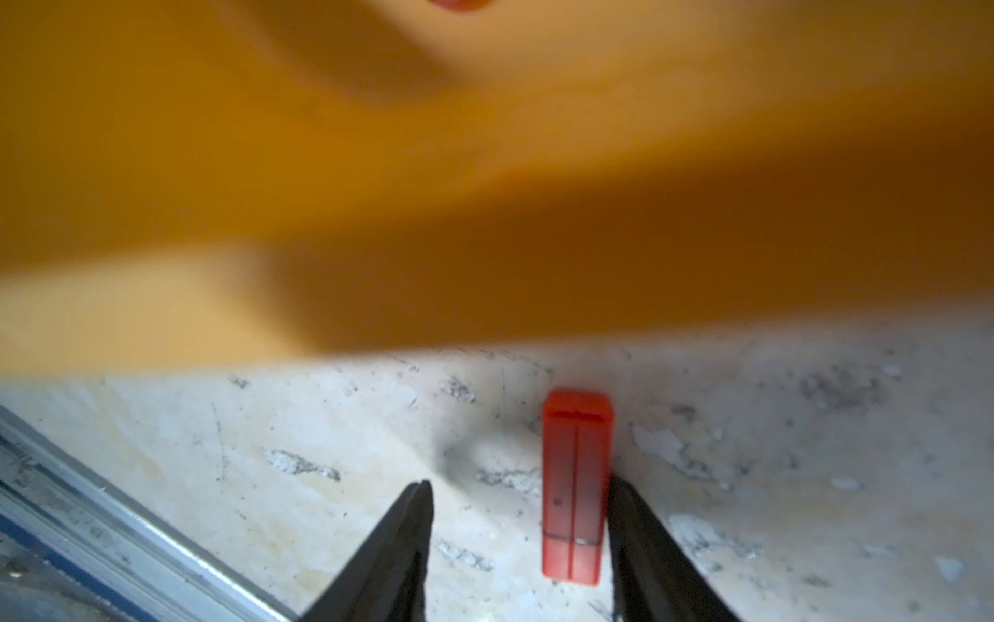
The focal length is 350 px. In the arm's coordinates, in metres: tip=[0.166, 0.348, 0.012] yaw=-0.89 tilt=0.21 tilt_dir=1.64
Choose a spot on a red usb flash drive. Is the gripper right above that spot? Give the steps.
Red usb flash drive: at (575, 484)
Going straight down, the gripper lands at: (524, 493)
Error right in the image ≈ 0.013 m
Error up in the image ≈ 0.015 m
Image right, in the arm's axes = (cos(yaw), sin(yaw)) = (cos(-0.89), sin(-0.89)) = (0.629, -0.777)
Image up, in the arm's axes = (-sin(yaw), cos(yaw)) = (0.777, 0.629)
Move = error right × image right + error up × image up = 0.013 × (0.629, -0.777) + 0.015 × (0.777, 0.629) = (0.020, -0.001) m
Goal = tip + move = (0.166, 0.348) + (0.020, -0.001) = (0.186, 0.347) m
Distance to move = √(0.020² + (-0.001)²) = 0.02002 m
Lined up (within 0.02 m)? 0.02002 ≥ 0.02, so no
